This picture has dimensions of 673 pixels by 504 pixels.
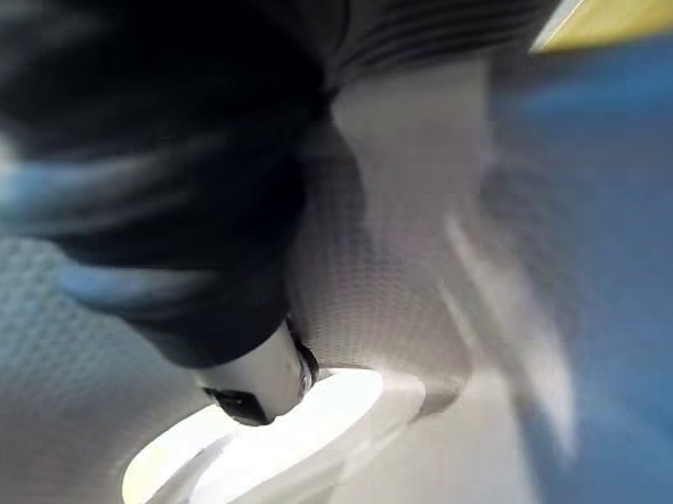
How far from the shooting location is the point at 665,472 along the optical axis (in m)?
0.072

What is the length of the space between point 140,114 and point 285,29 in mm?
17

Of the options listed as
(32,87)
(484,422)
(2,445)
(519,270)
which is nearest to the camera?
(32,87)

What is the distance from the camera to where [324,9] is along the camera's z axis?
38 millimetres

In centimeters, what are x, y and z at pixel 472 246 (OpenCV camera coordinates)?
(2.9, -0.1, 7.4)

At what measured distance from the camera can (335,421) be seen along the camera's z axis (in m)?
0.115

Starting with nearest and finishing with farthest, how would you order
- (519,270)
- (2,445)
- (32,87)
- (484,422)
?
1. (32,87)
2. (2,445)
3. (519,270)
4. (484,422)

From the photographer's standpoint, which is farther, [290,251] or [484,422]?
[484,422]

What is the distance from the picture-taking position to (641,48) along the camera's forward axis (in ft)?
0.170

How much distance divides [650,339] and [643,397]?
0.014m

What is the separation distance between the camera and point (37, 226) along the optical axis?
3.7cm

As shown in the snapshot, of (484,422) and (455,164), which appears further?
(484,422)

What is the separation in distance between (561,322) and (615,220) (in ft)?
0.092

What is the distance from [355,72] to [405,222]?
2.9 centimetres

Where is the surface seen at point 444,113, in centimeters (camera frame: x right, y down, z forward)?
(1.8, -2.4, 6.0)

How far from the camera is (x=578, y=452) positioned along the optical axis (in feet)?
0.277

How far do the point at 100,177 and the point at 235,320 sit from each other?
0.086 ft

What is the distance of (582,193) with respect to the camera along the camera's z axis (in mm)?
65

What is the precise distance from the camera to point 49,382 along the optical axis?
0.056 m

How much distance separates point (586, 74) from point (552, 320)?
0.175 ft

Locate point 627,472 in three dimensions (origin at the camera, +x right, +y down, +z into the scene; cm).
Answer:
(6.6, 5.0, 7.7)

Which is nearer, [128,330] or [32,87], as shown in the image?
[32,87]

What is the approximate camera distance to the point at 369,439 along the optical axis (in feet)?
0.390
